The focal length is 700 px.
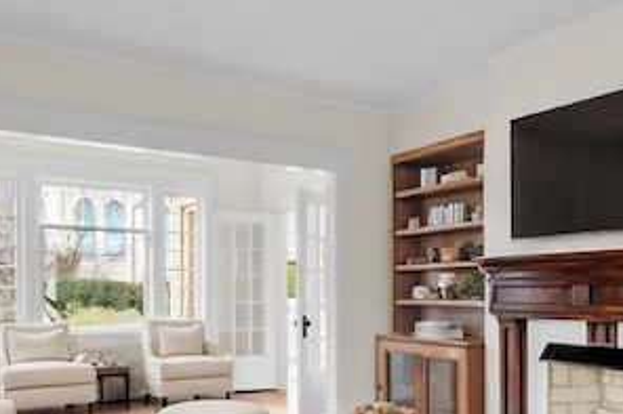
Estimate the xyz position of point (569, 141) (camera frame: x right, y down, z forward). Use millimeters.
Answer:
(1546, -382, 4165)

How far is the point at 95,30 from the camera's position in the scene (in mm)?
4381

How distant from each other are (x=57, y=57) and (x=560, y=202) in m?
3.27

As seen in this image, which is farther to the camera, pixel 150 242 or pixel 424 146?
pixel 150 242

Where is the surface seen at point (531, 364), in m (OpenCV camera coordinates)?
(1.43, 1.02, 4.35)

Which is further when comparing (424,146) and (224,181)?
(224,181)

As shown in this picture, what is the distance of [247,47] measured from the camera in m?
4.61

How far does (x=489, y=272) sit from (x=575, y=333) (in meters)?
0.71

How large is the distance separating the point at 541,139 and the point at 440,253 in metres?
1.53

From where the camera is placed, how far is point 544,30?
4278 millimetres

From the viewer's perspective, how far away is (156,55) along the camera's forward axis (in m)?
4.79

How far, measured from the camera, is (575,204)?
4.10 m

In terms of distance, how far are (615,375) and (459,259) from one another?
5.35 ft

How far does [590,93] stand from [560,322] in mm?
1373

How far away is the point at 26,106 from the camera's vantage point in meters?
4.50

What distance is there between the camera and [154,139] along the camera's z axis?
16.1 ft

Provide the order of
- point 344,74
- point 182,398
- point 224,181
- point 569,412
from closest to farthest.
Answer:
point 569,412 → point 344,74 → point 182,398 → point 224,181

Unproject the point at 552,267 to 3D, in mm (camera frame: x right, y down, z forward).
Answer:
(1451, 369, 4100)

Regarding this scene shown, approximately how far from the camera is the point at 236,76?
5.18 metres

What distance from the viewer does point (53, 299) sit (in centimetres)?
719

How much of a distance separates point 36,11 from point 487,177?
116 inches

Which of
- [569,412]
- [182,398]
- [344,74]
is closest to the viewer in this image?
[569,412]

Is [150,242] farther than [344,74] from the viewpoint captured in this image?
Yes
